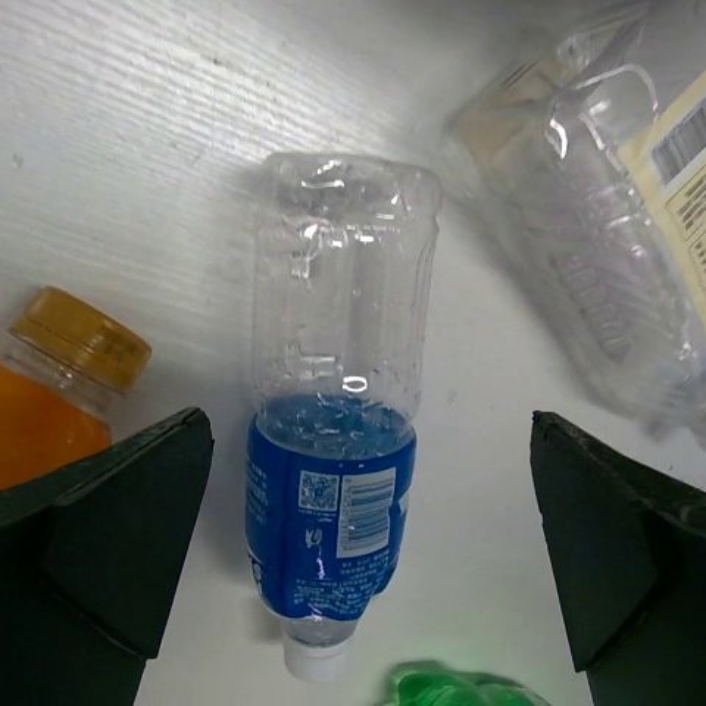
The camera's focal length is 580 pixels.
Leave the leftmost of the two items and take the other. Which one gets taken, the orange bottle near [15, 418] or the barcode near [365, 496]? the barcode
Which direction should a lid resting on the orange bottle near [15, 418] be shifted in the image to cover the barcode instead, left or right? right
